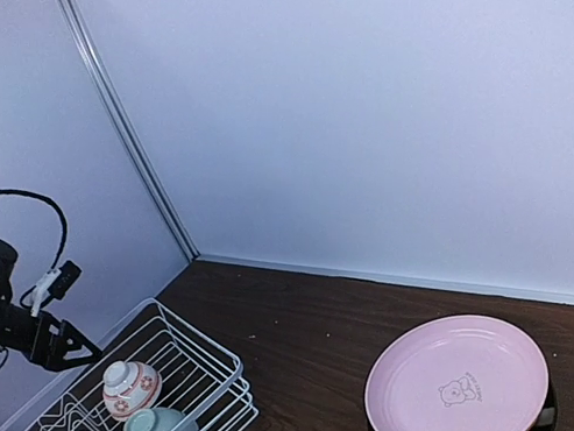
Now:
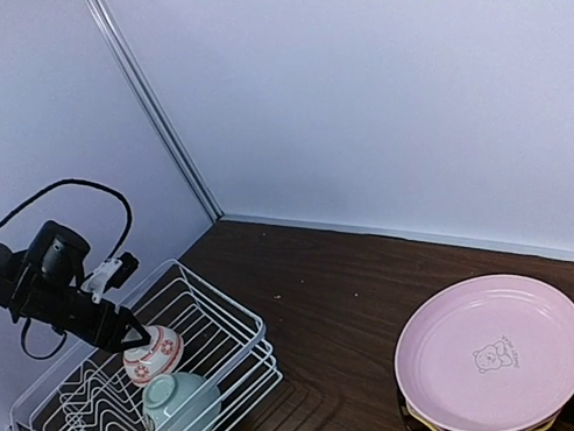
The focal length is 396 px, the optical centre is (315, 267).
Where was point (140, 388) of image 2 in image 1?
[119, 422]
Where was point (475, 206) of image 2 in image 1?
[442, 250]
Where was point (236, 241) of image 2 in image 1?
[212, 281]
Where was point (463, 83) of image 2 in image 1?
[431, 135]
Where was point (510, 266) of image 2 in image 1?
[475, 306]
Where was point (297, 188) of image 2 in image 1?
[272, 231]
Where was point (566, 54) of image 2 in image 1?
[527, 107]
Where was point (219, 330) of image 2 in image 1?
[196, 367]
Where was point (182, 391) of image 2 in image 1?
[162, 426]
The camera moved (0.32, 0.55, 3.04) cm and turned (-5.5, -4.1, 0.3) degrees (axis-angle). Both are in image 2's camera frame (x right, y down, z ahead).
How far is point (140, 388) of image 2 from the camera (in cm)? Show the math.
Match in image 1: (119, 422)
Lens distortion: too large to triangulate
Depth ~ 58.6 cm
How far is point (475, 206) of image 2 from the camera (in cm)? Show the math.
Match in image 1: (442, 250)
Lens distortion: too large to triangulate
Depth ~ 55.7 cm
